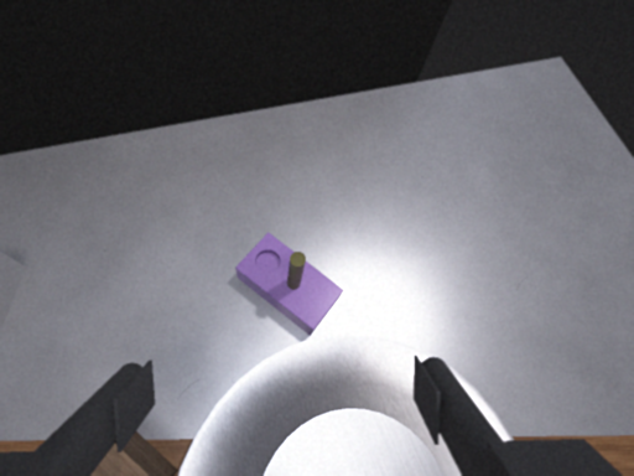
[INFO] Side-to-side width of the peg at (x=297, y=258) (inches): 0.4
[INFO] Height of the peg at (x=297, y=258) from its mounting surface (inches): 1.8
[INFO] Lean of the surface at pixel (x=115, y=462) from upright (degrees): 90
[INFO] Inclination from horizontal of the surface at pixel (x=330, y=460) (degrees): 0
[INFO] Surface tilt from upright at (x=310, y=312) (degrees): 90
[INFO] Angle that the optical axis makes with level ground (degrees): 65
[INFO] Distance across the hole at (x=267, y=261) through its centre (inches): 0.7
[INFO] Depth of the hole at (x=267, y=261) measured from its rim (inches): 0.2
